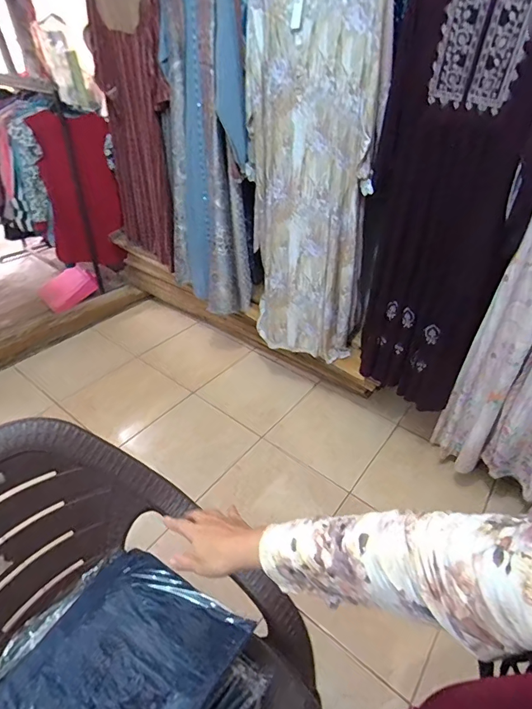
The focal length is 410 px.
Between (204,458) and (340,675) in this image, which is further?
(204,458)

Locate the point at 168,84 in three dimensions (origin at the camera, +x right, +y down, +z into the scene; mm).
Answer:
(-357, -991, 1462)

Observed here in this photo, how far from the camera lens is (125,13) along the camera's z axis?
1.413 meters

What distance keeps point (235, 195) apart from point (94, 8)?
907 millimetres

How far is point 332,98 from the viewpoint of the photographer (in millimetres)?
1088

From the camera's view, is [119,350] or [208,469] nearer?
[208,469]

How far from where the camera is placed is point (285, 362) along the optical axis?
6.544ft

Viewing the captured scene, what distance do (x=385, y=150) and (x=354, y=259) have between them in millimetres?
369

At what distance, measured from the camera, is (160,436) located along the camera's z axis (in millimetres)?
1585

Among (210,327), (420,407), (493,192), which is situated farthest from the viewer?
(210,327)

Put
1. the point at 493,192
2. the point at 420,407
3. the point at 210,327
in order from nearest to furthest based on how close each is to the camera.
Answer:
the point at 493,192, the point at 420,407, the point at 210,327

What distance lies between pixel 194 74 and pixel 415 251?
93.8 cm

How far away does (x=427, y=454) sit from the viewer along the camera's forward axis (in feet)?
5.249

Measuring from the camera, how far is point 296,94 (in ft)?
3.771

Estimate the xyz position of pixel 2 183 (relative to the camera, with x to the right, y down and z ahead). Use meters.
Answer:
(-1.468, -0.962, 2.331)

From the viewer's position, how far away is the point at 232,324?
6.835 ft

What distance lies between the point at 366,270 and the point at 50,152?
1682 mm

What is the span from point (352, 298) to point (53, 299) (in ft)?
6.171

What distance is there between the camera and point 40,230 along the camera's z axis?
224.9 cm

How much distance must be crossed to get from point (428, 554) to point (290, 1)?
4.270ft

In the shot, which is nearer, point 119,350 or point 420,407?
point 420,407

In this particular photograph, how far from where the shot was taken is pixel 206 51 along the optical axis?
3.990 ft

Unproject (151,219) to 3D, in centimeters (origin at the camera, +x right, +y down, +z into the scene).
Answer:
(-52.9, -63.5, 190.9)
